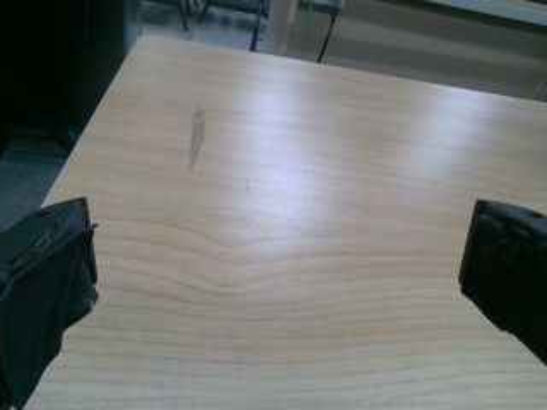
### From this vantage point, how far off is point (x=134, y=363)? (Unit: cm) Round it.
12 cm

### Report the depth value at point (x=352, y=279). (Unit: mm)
184 mm

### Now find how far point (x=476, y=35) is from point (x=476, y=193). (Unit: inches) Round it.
57 in

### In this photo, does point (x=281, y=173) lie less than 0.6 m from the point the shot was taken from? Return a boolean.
true

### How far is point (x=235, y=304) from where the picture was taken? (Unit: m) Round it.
0.15 m

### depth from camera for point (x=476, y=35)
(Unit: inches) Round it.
57 in

